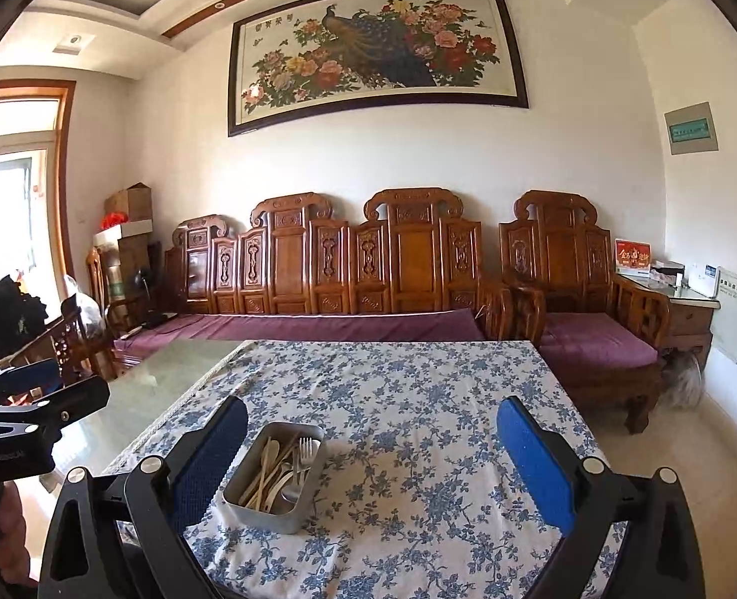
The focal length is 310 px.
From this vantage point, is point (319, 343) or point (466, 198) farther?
point (466, 198)

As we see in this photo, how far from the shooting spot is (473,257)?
152.7cm

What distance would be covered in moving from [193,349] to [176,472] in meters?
1.14

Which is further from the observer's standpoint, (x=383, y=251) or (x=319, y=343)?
(x=383, y=251)

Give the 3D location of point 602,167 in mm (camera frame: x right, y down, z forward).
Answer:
(1372, -803, 1302)

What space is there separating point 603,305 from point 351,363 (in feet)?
4.78

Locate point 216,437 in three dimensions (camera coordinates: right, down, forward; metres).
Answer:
(-0.049, 0.044, 0.083)

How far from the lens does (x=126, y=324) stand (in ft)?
5.04

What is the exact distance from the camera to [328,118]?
155.6 centimetres

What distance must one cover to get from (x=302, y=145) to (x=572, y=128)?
1596 millimetres

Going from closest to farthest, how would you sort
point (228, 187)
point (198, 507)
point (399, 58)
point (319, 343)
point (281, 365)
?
point (198, 507) < point (281, 365) < point (319, 343) < point (399, 58) < point (228, 187)

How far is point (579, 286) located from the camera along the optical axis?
139.8 cm

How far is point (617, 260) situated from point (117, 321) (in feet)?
10.04

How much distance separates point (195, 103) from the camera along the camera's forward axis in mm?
1632

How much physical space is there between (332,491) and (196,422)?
0.39 meters

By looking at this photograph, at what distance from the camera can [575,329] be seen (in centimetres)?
114.3

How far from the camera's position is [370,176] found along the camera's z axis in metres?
1.61

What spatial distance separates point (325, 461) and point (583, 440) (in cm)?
50.5

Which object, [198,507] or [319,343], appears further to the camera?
[319,343]

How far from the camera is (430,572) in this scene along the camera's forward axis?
27.2 cm

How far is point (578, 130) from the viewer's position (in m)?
1.28

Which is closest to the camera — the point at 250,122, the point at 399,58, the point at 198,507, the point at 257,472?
the point at 198,507

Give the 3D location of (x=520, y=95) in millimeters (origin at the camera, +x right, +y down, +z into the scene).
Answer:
(843, -1160, 1300)
